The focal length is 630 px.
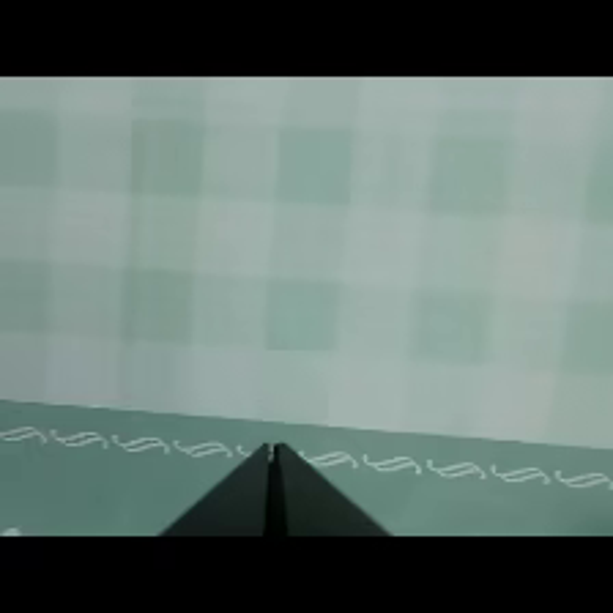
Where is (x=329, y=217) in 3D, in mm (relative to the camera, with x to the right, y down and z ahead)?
(35, -68, 348)

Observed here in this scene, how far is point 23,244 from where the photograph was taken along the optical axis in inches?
14.24

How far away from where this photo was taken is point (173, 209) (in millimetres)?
354

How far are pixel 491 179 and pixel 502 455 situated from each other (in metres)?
0.15

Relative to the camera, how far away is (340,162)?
34.5 cm

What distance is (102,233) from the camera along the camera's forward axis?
1.177ft

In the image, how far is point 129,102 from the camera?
1.144 ft

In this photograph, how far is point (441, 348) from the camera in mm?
352

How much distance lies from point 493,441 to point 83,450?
0.789ft

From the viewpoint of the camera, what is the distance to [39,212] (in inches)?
14.13

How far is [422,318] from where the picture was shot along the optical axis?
1.152 feet

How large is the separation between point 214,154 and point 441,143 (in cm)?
12.4

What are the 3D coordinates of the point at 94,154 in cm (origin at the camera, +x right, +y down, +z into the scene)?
(-9.7, -10.5, 35.3)

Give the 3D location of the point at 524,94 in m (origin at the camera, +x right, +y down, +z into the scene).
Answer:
(0.135, -0.129, 0.331)

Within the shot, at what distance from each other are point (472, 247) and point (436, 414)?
0.10m

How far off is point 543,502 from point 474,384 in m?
0.08

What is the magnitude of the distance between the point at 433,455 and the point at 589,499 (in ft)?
0.30

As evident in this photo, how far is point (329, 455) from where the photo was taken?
0.37m
